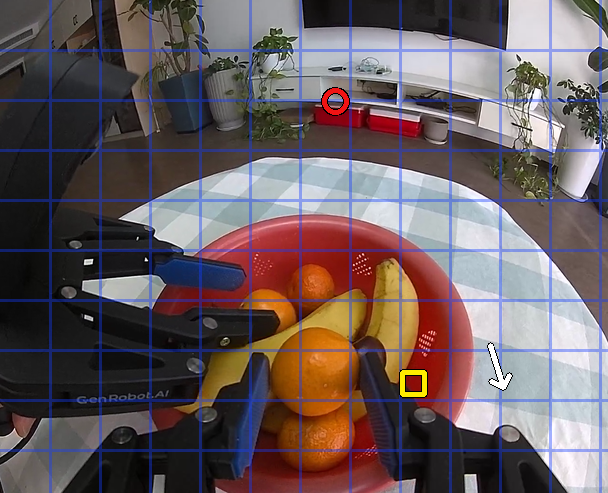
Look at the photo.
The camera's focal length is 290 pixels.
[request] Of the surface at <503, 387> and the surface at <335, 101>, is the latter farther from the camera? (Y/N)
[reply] Y.
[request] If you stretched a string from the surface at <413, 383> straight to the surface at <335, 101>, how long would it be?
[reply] Close to 194.2 cm.
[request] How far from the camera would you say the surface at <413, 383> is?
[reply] Roughly 14.9 cm from the viewpoint.
